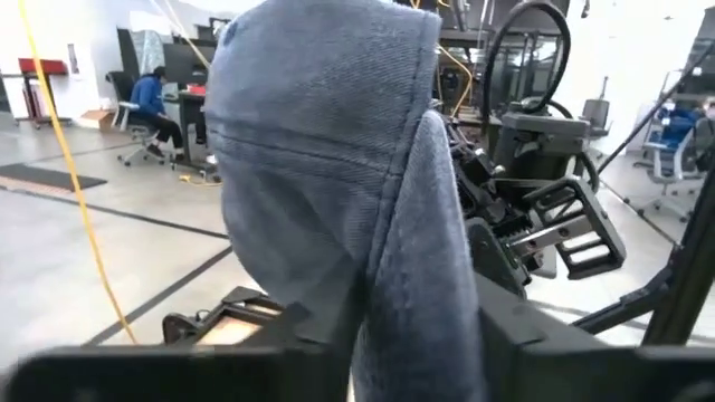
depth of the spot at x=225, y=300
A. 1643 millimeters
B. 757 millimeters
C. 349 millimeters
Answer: B
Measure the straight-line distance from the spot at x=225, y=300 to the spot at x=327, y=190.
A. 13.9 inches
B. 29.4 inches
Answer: B
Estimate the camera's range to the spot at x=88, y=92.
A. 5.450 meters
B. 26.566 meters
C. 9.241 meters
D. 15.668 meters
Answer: A
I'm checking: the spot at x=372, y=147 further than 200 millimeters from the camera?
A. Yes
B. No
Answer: B
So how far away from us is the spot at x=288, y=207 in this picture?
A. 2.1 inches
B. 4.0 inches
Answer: B
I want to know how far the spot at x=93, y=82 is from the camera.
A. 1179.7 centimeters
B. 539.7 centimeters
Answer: B
